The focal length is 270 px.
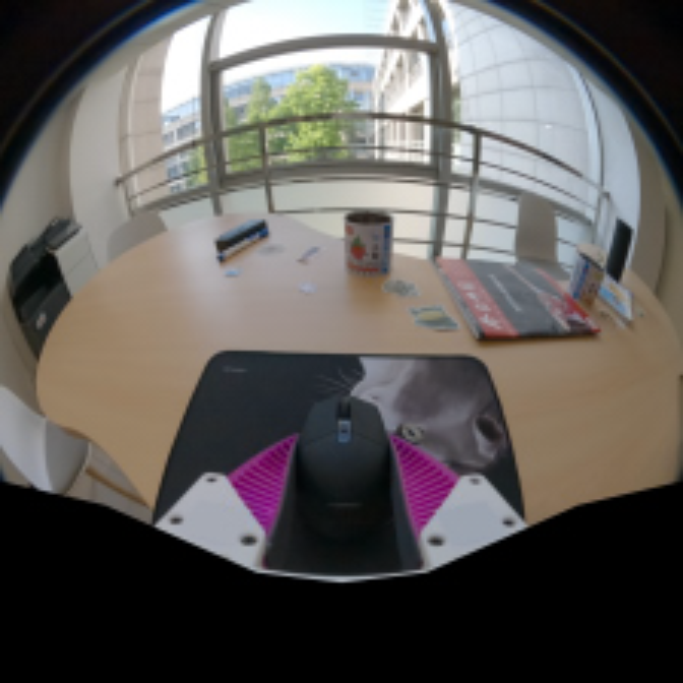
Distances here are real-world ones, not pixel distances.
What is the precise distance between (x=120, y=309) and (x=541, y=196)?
2338 mm

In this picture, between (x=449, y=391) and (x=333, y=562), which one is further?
(x=449, y=391)

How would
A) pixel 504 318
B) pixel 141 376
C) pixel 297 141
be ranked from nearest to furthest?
pixel 141 376
pixel 504 318
pixel 297 141

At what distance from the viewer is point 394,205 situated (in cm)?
153.4

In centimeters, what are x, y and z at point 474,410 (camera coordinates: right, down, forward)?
(12.0, 6.3, 21.6)

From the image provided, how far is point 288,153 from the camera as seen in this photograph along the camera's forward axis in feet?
4.335

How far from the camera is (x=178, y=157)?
126.4cm

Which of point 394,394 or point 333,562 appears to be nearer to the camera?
point 333,562

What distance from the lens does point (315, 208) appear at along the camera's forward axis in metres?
1.557

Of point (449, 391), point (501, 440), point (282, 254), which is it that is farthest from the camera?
point (282, 254)

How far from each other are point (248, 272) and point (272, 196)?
1376 millimetres

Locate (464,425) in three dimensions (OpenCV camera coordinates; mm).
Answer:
(106, 73, 206)

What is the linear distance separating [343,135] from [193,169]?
1061 mm

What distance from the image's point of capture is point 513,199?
1337 millimetres

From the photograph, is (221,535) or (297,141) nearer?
(221,535)

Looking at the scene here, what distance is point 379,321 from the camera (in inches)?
12.40

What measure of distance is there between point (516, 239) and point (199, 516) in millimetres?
1508

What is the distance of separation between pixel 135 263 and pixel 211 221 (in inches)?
11.88

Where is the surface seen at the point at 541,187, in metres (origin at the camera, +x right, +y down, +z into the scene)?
(1.441, -1.107, 1.241)

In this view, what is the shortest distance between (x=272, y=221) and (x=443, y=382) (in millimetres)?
607

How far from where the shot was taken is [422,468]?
0.370 ft

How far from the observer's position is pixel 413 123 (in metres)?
1.146

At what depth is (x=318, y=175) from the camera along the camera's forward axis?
142.9 cm
